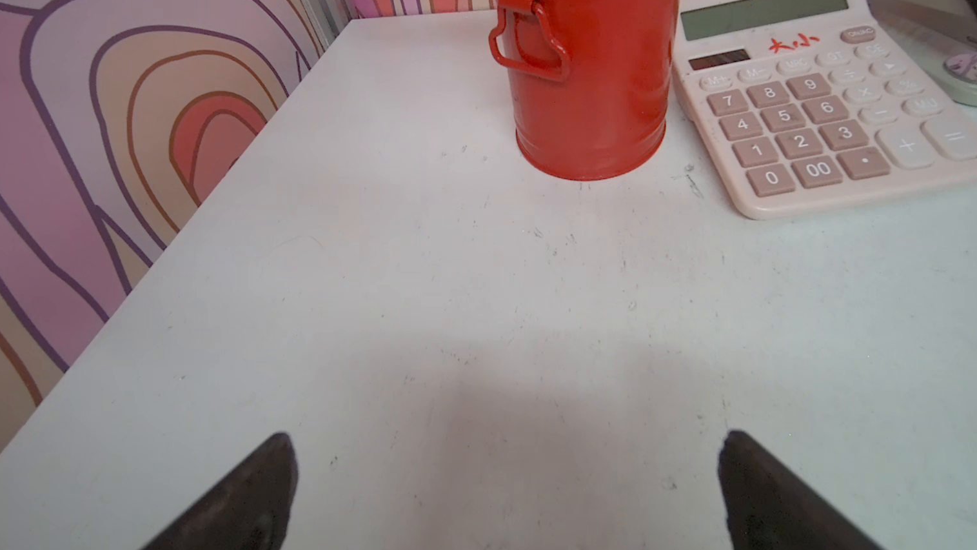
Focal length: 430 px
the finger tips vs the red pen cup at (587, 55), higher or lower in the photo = lower
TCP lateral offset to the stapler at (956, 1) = 9 inches right
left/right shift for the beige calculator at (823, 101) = 7 inches right
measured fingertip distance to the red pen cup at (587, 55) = 6 inches
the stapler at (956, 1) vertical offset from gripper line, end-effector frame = 3 inches up
